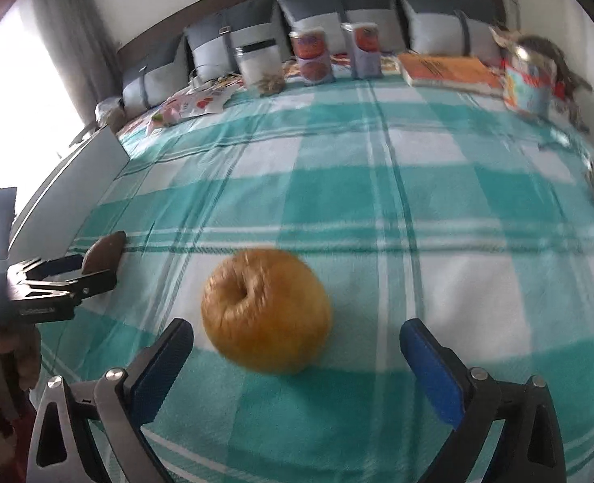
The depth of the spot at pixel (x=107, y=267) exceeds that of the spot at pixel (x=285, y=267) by 9 cm.
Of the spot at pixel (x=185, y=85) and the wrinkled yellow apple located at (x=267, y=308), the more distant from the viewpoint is the spot at pixel (x=185, y=85).
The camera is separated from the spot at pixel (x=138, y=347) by 15 cm.
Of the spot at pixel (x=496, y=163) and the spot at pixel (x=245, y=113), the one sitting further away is the spot at pixel (x=245, y=113).
